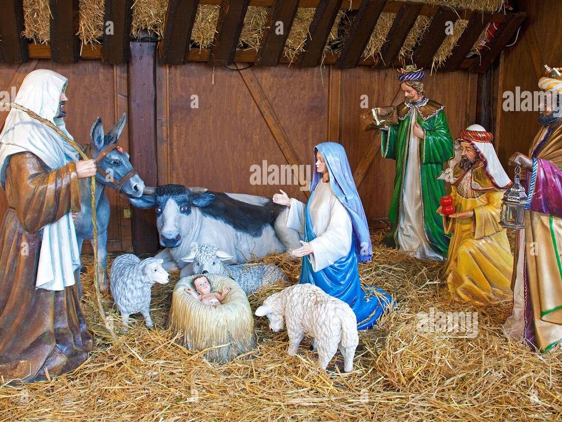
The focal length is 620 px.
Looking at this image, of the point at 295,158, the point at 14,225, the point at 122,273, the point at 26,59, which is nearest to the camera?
the point at 14,225

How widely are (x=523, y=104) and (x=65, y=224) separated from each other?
5.96 metres

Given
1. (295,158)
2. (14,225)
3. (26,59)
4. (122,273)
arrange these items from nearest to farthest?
(14,225) → (122,273) → (26,59) → (295,158)

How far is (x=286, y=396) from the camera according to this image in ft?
13.2

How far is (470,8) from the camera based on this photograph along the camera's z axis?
708cm

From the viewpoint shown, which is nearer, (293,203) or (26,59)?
(293,203)

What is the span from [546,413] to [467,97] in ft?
16.9

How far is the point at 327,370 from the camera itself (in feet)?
14.3

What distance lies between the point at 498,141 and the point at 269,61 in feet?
11.0

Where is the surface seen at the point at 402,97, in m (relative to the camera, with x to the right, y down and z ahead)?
(1.53, -1.42, 7.85)

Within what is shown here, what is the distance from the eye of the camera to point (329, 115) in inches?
295

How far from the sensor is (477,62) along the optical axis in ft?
26.0

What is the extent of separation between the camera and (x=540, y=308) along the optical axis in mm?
4360

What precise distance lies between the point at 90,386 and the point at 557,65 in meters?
6.11

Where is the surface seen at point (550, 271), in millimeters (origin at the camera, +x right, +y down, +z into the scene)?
(1842, 414, 4282)

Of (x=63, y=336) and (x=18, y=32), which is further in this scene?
(x=18, y=32)

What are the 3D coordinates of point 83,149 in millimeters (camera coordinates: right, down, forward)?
(-1747, -541, 5518)

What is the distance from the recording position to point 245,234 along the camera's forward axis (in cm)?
627

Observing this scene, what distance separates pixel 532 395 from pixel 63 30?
502cm

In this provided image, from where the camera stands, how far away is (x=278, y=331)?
4846 millimetres

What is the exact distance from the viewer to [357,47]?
7.06 m

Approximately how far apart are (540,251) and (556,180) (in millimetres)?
508

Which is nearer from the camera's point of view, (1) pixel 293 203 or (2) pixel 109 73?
(1) pixel 293 203
